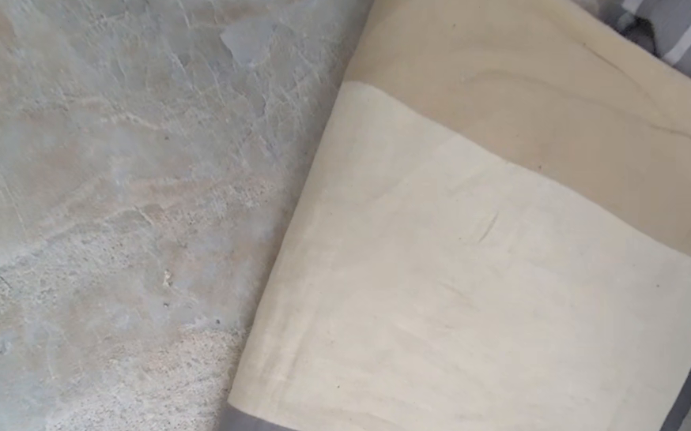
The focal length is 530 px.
**Question:** For this image, determine the depth of pixel (192, 420). Give it in mm.
**Answer:** 180

**Question:** which of pixel (630, 123) and pixel (73, 11) does the camera see from farther away
**Answer:** pixel (630, 123)

**Question:** How far is pixel (681, 414) from me, looking through this camera (mm)?
**Answer:** 249

**Question:** From the camera, how far is pixel (26, 87) (mm)?
**Answer:** 164

**Question:** For this image, determine the depth of pixel (627, 159). Give it in mm.
**Answer:** 218

**Question:** how far apart pixel (681, 414) and pixel (26, 87)
Give it in mm.
**Answer:** 299

